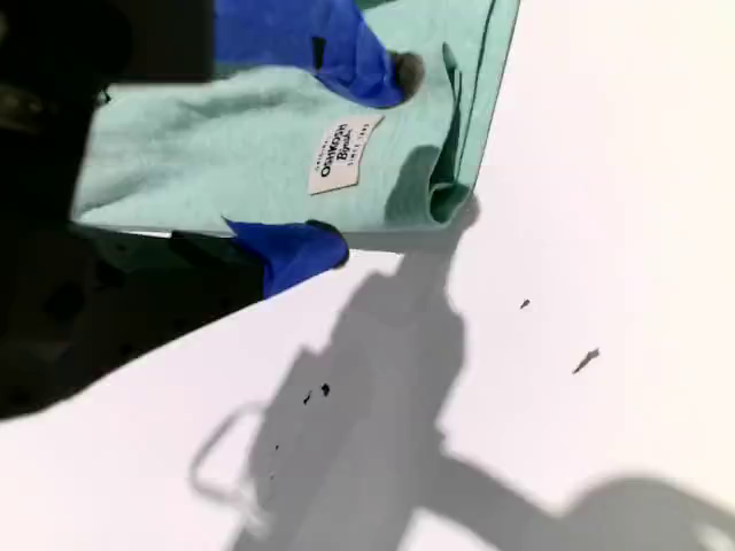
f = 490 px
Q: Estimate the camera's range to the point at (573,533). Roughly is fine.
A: About 11cm.
